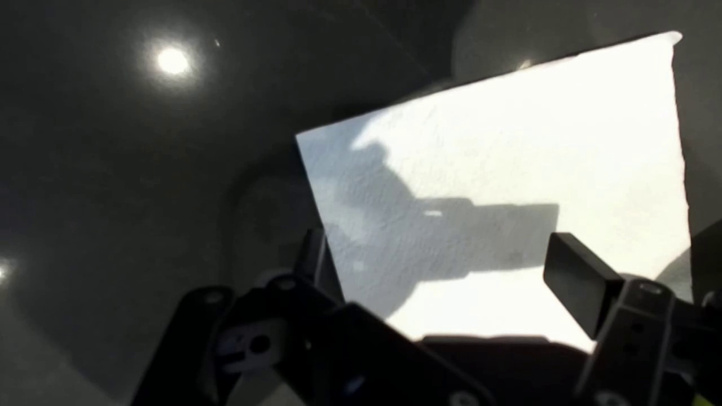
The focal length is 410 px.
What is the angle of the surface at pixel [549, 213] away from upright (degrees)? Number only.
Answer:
90
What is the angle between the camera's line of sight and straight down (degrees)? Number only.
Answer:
14
